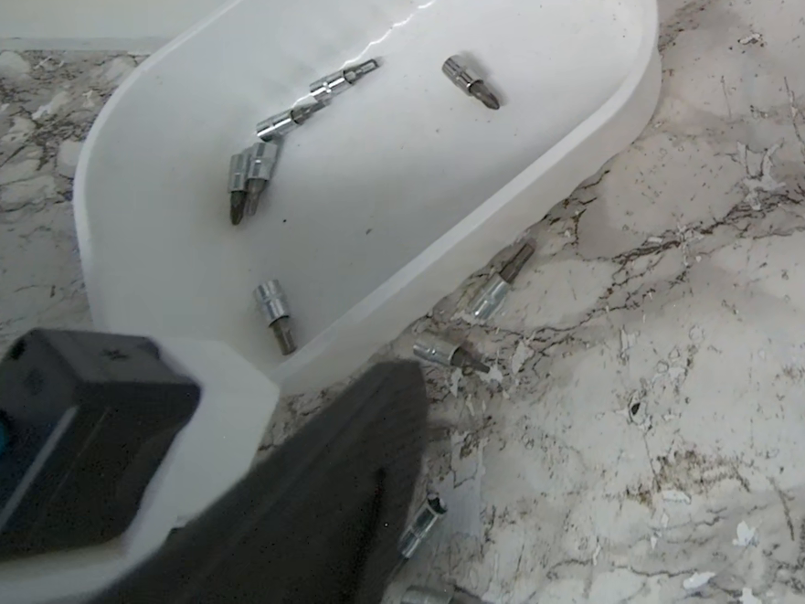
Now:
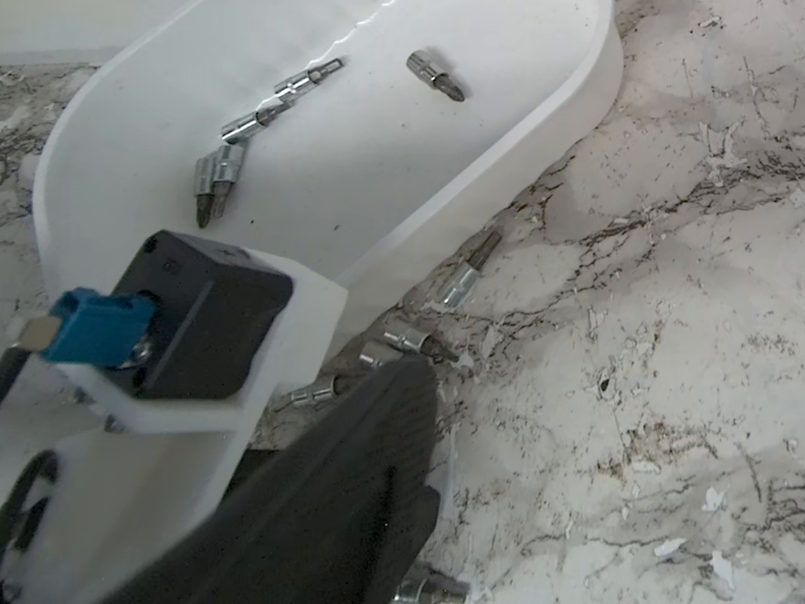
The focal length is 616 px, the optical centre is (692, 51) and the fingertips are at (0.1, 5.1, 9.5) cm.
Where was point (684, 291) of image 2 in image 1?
[719, 317]
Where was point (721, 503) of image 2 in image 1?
[752, 538]
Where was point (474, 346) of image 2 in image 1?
[504, 360]
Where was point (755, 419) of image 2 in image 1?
[789, 453]
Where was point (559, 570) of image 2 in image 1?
[585, 596]
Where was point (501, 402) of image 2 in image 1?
[529, 419]
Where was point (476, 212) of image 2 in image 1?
[509, 227]
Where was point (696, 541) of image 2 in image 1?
[726, 576]
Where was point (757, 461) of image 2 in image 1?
[791, 497]
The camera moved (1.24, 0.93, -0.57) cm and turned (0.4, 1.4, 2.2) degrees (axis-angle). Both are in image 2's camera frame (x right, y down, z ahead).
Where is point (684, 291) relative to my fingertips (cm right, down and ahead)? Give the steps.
In image 1: (719, 317)
Lens distortion: small, but non-square pixels can throw off triangulation
Estimated depth ≈ 26.5 cm
Right of the camera ≈ -0.3 cm
Down from the camera ≈ 9.7 cm
From the fingertips = (right, down, depth) - fingertips = (-0.3, 9.7, 26.5) - (0.1, 5.1, 9.5) = (-0.4, 4.6, 17.0) cm
If I closed now, would that point be between the fingertips? no
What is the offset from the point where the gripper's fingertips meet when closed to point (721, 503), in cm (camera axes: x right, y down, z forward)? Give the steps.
In image 1: (752, 538)
Lens distortion: small
With the camera's turn undone = (752, 538) rotated by (-0.4, -1.4, -2.2) degrees = (756, 541)
Disparity in y = 541 - 503 = 38 px
Pixels from centre = 541 - 51 = 490 px
Depth = (focal length * move down - pixels from centre * move ahead) / disparity = (616 * 0.93 - 490 * (-0.57)) / 38 = (572.88 - (-279.3)) / 38 = 852.18 / 38 = 22.4 cm
Right of the camera ≈ 1.0 cm
Down from the camera ≈ 15.4 cm
From the fingertips = (right, down, depth) - fingertips = (1.0, 15.4, 22.4) - (0.1, 5.1, 9.5) = (0.9, 10.3, 12.9) cm
If I closed now, would that point be between the fingertips? no
